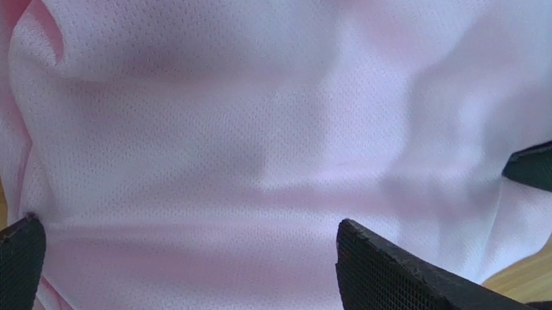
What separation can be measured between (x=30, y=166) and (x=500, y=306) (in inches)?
4.24

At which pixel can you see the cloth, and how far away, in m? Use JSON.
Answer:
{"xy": [249, 113], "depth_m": 0.153}

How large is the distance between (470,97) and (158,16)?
13.7 centimetres

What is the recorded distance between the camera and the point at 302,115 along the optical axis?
0.549 feet

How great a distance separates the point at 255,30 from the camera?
139 mm

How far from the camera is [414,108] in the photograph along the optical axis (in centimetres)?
19.9

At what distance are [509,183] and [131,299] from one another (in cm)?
19.1

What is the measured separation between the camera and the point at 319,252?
0.615 ft

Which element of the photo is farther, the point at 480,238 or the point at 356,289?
the point at 480,238

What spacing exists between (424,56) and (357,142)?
0.04 meters

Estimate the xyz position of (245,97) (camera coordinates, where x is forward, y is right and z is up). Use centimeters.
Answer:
(15.0, -0.9, 1.6)

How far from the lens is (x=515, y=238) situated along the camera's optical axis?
0.27m

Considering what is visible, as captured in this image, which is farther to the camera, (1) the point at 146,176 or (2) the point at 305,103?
(2) the point at 305,103

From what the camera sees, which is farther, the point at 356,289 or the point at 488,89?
the point at 488,89

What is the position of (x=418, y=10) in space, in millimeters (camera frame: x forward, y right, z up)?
(175, 44, 46)

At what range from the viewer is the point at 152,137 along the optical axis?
0.14m

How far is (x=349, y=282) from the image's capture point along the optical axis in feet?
0.45

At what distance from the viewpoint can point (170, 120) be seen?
138 millimetres
